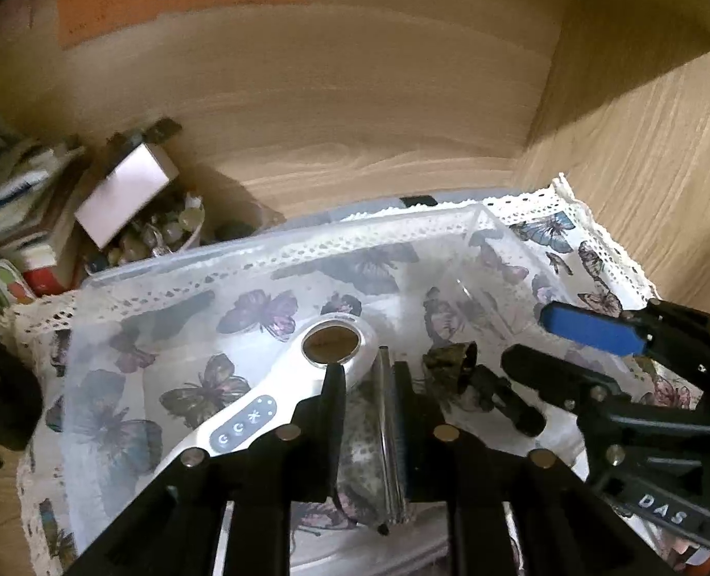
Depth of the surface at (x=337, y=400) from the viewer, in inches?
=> 3.8 in.
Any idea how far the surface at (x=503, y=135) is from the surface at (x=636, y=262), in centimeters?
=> 23.6 cm.
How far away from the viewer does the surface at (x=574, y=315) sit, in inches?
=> 5.2 in.
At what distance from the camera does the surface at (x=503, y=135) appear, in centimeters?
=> 35.3 cm.
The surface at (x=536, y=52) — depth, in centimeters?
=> 26.3 cm.
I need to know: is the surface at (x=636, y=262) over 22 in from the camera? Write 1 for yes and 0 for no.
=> 0
